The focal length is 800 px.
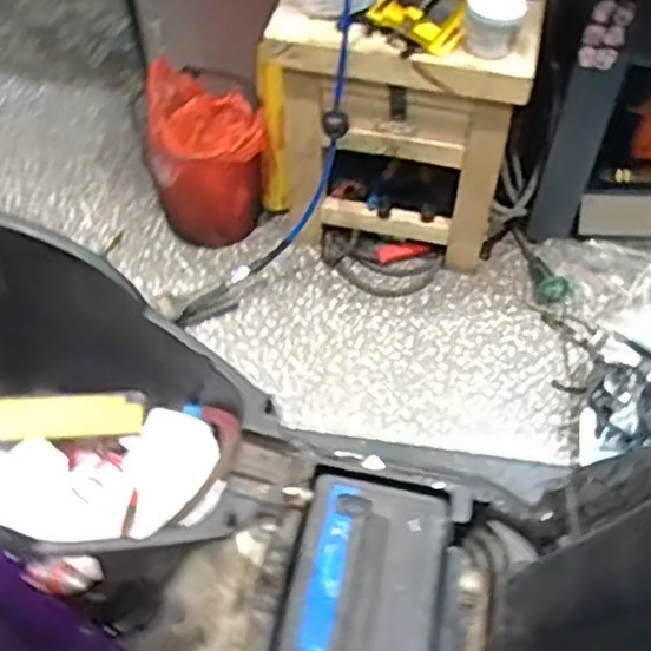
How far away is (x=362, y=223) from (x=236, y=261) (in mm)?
307

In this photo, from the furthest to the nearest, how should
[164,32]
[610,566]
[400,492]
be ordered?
[164,32] → [400,492] → [610,566]

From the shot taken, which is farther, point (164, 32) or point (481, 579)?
point (164, 32)

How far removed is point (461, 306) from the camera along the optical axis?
68.02 inches

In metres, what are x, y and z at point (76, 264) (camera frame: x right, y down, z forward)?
(-0.233, -0.057, 0.753)

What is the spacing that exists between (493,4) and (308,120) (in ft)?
1.314

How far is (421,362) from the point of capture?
5.512ft

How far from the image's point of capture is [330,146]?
148.8 cm

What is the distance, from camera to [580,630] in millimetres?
803

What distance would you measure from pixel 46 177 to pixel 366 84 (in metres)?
0.956

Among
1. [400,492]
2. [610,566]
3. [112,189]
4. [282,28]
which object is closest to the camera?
[610,566]

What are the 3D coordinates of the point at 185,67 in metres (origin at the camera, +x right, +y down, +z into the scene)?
(-0.285, -0.526, 1.629)

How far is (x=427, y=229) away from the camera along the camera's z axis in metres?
1.668

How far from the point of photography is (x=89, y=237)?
1.822 m

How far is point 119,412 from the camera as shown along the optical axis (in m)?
0.820

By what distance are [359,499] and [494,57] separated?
711mm

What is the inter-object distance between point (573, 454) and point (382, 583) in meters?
0.722

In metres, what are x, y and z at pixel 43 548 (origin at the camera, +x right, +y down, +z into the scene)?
(-0.224, 0.177, 0.644)

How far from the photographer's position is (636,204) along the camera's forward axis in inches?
66.07

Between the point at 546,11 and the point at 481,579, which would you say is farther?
the point at 546,11

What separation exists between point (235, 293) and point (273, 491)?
1.054 metres

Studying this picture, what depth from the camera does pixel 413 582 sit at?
3.175ft

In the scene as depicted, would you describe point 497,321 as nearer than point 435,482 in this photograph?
No
